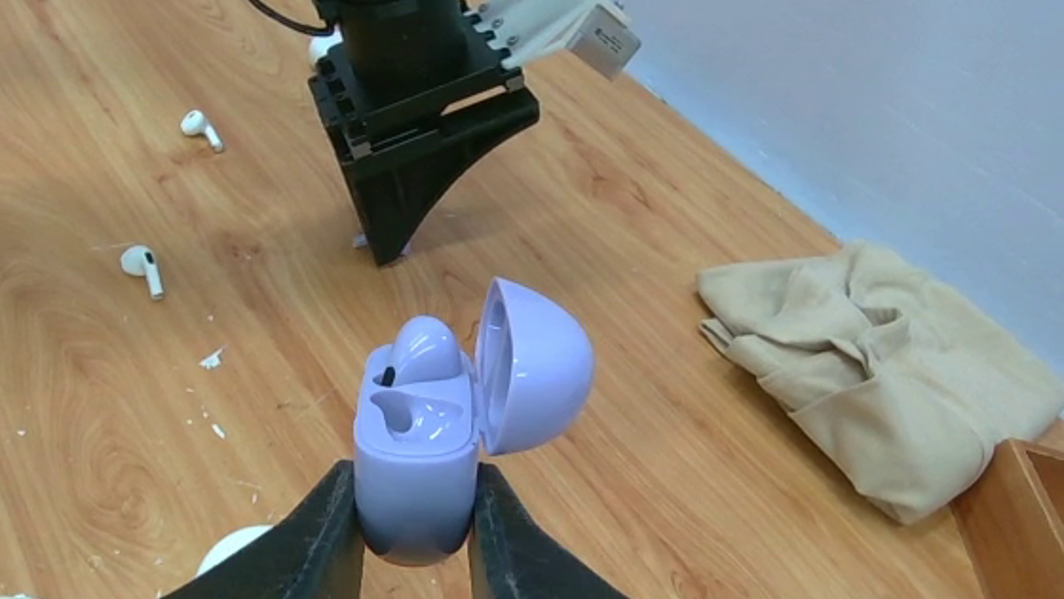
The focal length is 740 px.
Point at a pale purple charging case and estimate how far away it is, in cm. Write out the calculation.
Location: (525, 381)
Endpoints: (358, 515), (549, 300)
Size in pixels = √((549 - 358)² + (515 - 300)²) = 288 px
Actual size ≈ 4.8 cm
Distance from the camera = focal length × actual size / size in pixels = 740 × 4.8 / 288 = 12.3 cm
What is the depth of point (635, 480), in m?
0.37
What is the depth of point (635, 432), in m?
0.39
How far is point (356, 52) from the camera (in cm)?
33.4
